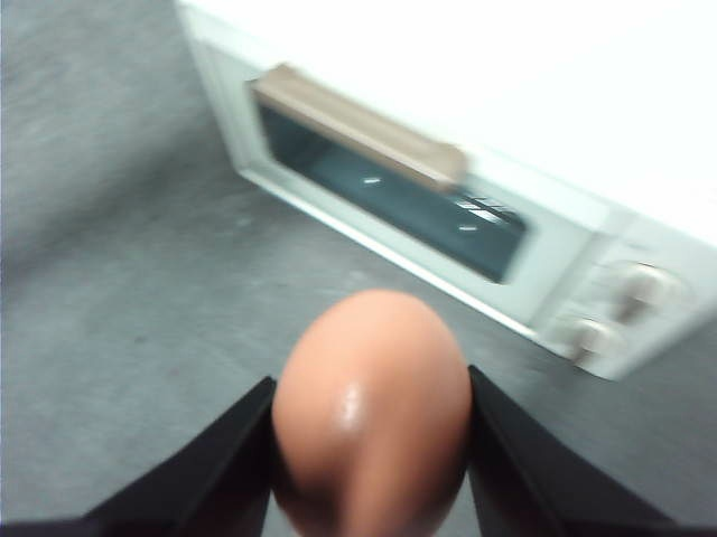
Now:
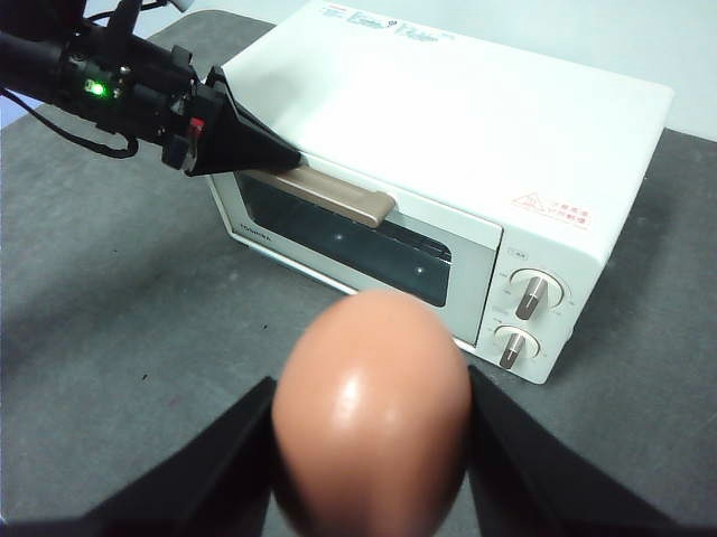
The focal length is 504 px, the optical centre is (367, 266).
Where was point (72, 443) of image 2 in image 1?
[57, 416]
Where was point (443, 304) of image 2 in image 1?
[497, 278]
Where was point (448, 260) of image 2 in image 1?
[520, 229]
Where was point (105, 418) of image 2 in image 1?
[95, 388]
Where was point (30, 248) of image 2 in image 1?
[3, 174]
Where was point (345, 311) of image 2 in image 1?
moved
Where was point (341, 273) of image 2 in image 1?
[371, 226]
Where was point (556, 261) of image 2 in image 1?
[688, 261]
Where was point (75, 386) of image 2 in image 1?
[59, 347]
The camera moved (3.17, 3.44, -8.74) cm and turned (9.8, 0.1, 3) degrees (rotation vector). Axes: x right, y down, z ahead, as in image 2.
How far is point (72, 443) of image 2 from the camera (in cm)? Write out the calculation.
Match in image 1: (57, 416)
Lens distortion: small
Without the rotation = (57, 416) rotated by (-9.8, -0.1, -3) degrees = (44, 534)
Shift in y = 534 - 443 = 91 px
Pixels from centre = 534 - 266 = 268 px
Depth = (focal length * move down - pixels from centre * move ahead) / shift = (504 * 3.44 - 268 * (-8.74)) / 91 = (1733.76 - (-2342.32)) / 91 = 4076.08 / 91 = 44.8 cm
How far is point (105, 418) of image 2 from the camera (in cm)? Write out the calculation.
Match in image 1: (95, 388)
Lens distortion: small
Without the rotation = (95, 388) rotated by (-9.8, -0.1, -3) degrees = (87, 500)
Shift in y = 500 - 418 = 82 px
Pixels from centre = 500 - 266 = 234 px
Depth = (focal length * move down - pixels from centre * move ahead) / shift = (504 * 3.44 - 234 * (-8.74)) / 82 = (1733.76 - (-2045.16)) / 82 = 3778.92 / 82 = 46.1 cm
